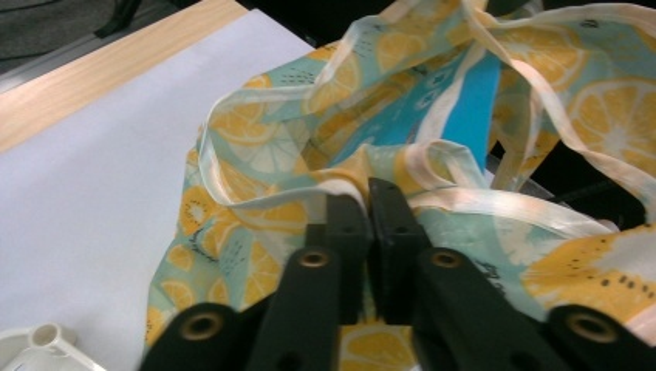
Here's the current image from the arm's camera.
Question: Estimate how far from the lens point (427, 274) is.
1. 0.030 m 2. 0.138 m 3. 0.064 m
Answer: 3

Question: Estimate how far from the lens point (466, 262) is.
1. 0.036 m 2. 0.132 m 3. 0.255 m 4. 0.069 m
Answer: 4

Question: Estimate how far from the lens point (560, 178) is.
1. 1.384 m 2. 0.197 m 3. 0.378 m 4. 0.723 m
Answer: 1

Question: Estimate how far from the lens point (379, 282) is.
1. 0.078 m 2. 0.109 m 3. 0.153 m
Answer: 1

